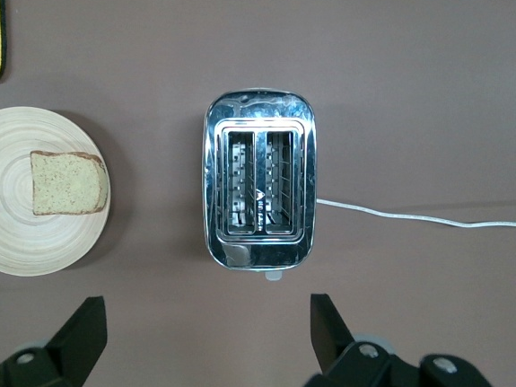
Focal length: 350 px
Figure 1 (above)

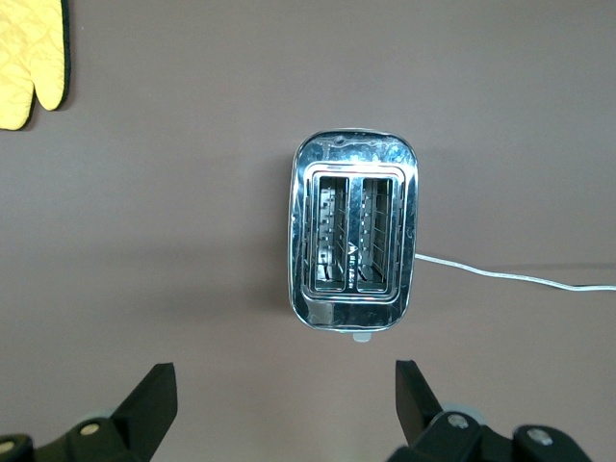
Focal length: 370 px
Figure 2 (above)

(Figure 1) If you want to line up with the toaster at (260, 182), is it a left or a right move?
right
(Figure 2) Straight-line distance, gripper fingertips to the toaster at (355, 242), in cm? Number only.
30
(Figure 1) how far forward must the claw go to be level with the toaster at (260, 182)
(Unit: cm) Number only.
31
